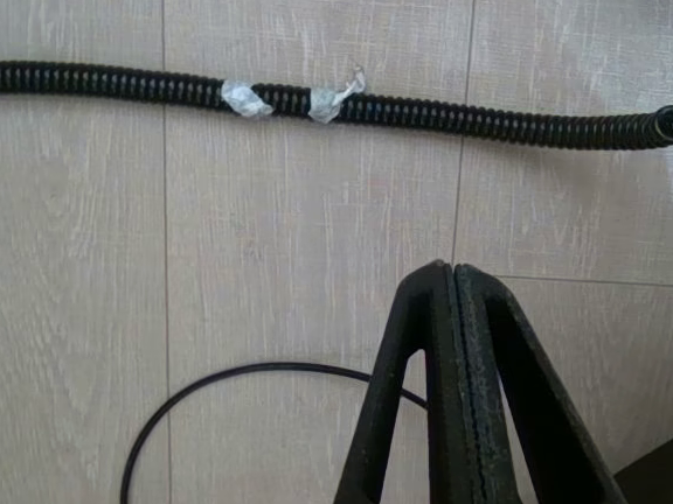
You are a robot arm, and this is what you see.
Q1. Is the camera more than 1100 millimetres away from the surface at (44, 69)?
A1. no

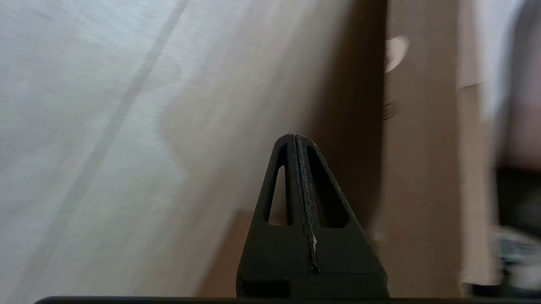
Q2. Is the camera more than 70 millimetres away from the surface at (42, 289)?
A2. yes

